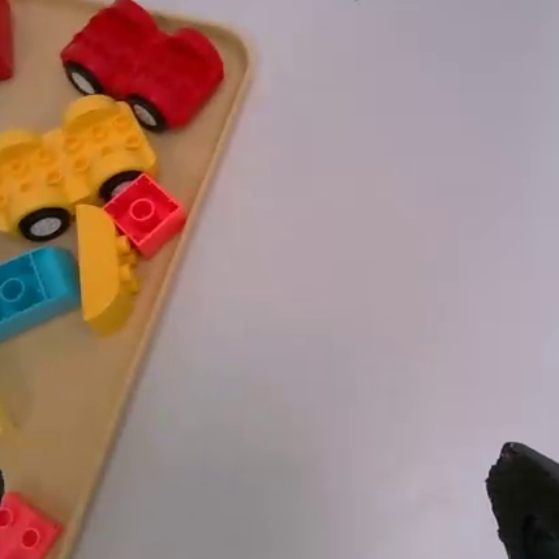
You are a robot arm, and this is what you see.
Cropping in from just one edge, from which edge, top or bottom, would the yellow car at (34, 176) survive longer than the yellow curved block at (108, 282)?
bottom
If the yellow car slid a bit rightward in the camera's view, would the room between it and the gripper become smaller or larger?
smaller
Scanning the photo from top to bottom, which of the yellow curved block at (108, 282) or the yellow car would you reach last?
the yellow curved block
